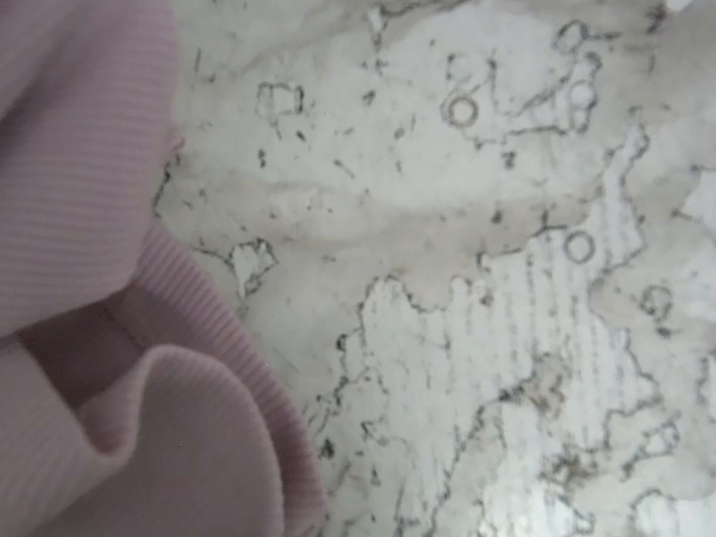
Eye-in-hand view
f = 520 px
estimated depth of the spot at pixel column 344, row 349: 9.7cm
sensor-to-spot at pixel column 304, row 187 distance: 9.6cm
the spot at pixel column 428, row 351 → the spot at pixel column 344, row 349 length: 1.5cm
